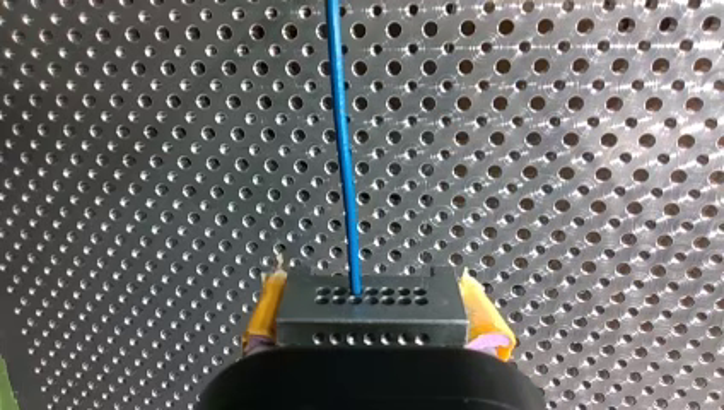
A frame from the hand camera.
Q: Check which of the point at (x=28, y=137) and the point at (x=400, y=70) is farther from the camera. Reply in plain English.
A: Seen from the camera, of the point at (x=28, y=137) and the point at (x=400, y=70) the further one is the point at (x=28, y=137).
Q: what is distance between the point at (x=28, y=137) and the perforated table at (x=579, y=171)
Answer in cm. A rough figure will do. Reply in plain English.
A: The distance of the point at (x=28, y=137) from the perforated table at (x=579, y=171) is about 36 cm.
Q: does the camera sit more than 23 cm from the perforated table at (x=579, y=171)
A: yes
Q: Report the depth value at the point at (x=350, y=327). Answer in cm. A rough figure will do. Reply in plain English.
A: From the viewpoint of this photo, the point at (x=350, y=327) is 11 cm away.
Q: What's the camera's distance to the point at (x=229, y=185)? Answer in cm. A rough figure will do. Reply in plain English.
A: The estimated depth of the point at (x=229, y=185) from the camera is 34 cm.
